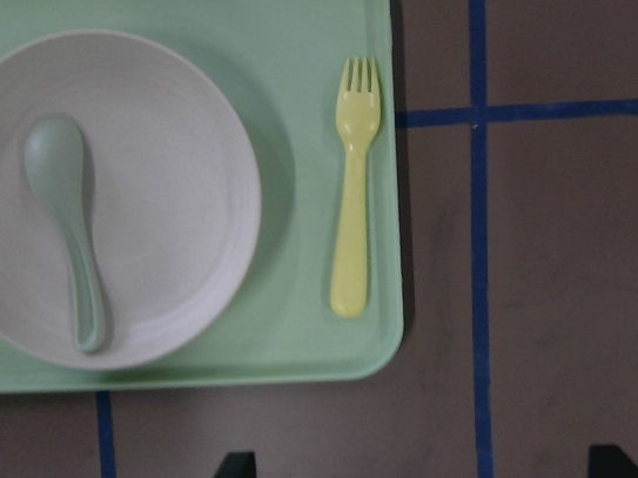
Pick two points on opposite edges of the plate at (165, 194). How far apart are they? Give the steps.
True size ≈ 19.6 cm
Edges: (131, 35), (131, 367)
Apparent size = 367 - 35 = 332 px
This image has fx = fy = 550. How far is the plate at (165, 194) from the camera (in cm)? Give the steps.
Depth = focal length × true size / apparent size = 550 × 19.6 / 332 = 32.5 cm
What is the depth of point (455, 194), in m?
0.328
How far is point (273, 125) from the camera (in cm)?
33.0
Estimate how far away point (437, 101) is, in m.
0.325
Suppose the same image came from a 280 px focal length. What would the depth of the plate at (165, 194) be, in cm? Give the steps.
Depth = focal length × true size / apparent size = 280 × 19.6 / 332 = 16.5 cm
